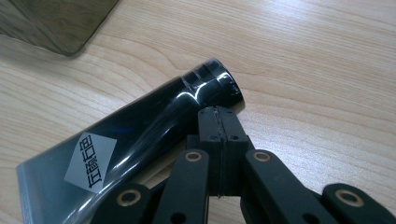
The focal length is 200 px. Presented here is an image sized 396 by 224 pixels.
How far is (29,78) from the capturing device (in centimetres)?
16.1

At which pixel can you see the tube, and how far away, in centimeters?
[140,140], 11.2 centimeters

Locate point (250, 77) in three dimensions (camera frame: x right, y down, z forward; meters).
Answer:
(0.039, -0.025, 0.151)

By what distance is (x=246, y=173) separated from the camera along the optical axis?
7.0cm

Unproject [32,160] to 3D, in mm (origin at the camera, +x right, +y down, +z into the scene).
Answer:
(-76, 23, 92)

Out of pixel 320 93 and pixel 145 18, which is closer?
pixel 320 93

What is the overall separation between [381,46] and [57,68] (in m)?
0.256

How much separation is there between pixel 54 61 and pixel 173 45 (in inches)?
3.91

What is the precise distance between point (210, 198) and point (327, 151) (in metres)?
0.079

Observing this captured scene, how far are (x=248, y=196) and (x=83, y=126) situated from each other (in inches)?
4.88

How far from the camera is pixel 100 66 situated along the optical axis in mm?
162

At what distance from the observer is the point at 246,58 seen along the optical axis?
15.8 cm

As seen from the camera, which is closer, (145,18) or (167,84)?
(167,84)

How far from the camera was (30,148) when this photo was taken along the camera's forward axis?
139 mm

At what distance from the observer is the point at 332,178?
121mm

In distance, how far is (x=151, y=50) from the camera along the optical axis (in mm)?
165

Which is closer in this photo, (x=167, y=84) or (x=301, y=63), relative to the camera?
(x=167, y=84)

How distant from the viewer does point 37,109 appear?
0.150 meters
